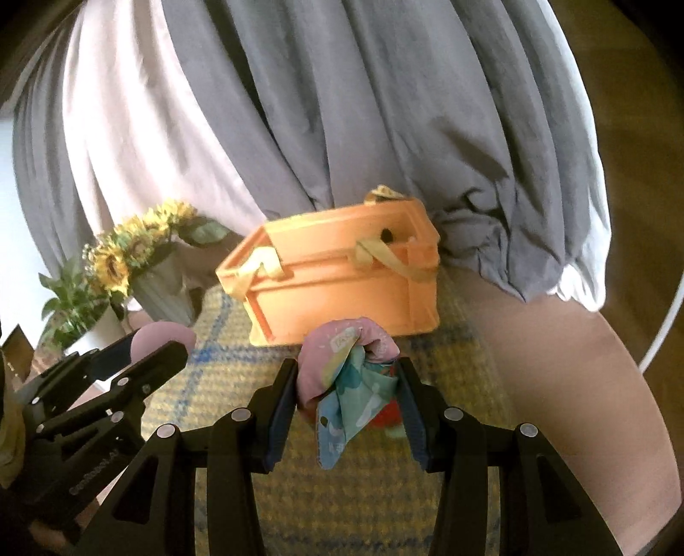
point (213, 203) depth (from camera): 498 mm
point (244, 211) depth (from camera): 545 mm
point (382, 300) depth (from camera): 336 mm
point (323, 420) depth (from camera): 88 mm
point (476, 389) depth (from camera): 262 mm
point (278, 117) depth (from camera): 372 mm
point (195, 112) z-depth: 404 mm
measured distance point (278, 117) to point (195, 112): 236 mm
